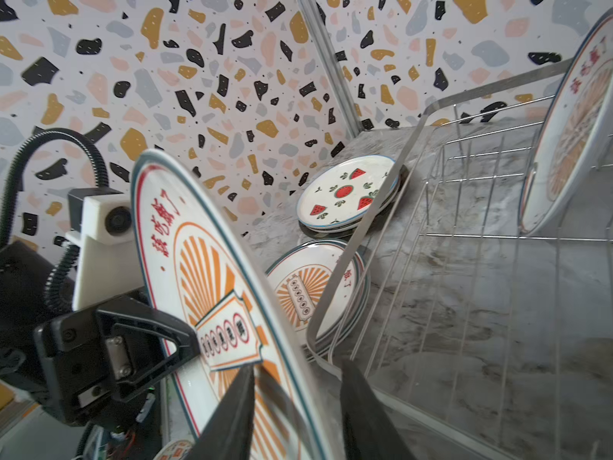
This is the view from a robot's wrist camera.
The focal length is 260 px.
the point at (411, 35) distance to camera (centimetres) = 54.1
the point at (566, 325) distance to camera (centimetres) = 22.7
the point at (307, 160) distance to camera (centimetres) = 78.9
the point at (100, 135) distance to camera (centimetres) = 53.7
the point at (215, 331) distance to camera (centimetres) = 12.8
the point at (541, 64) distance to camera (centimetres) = 42.3
